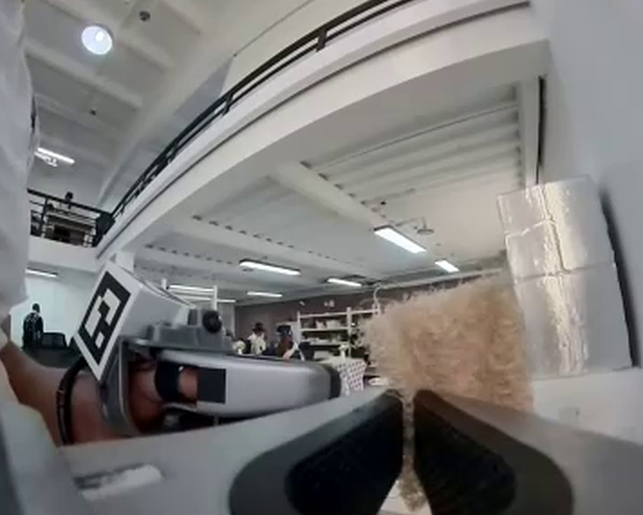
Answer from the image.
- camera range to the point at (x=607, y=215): 60.6 cm
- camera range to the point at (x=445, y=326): 10.1 cm
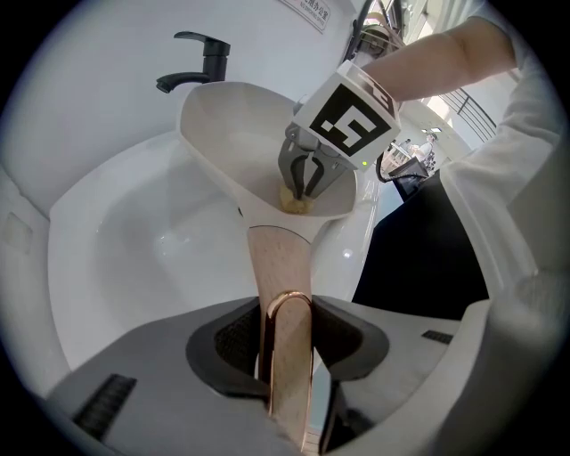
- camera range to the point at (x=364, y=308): 6.3 cm
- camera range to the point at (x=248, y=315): 6.7 cm
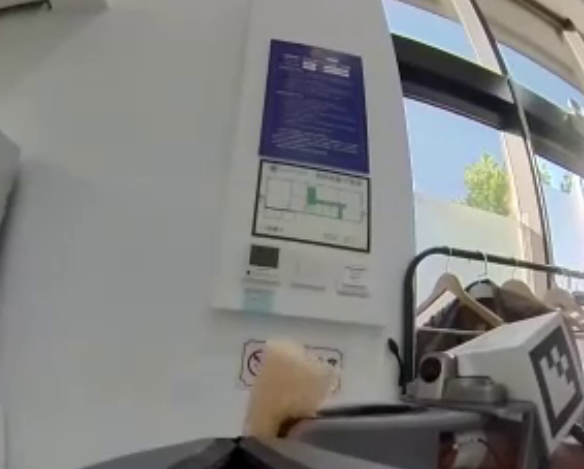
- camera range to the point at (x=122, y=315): 64.7 cm
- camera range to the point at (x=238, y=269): 70.9 cm
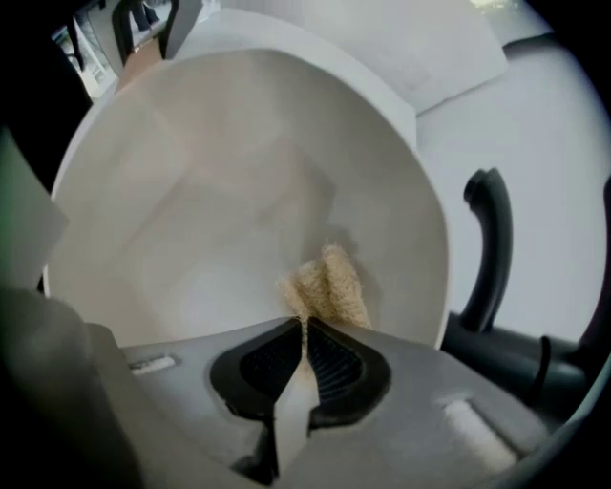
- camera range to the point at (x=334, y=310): 10.7 cm
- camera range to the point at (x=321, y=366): 8.2 cm
